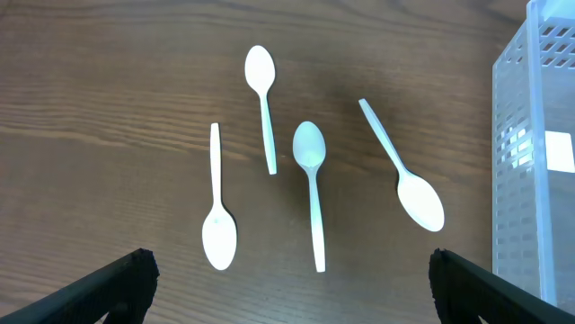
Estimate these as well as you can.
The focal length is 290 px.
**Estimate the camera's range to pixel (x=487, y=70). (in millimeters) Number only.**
350

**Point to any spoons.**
(x=311, y=181)

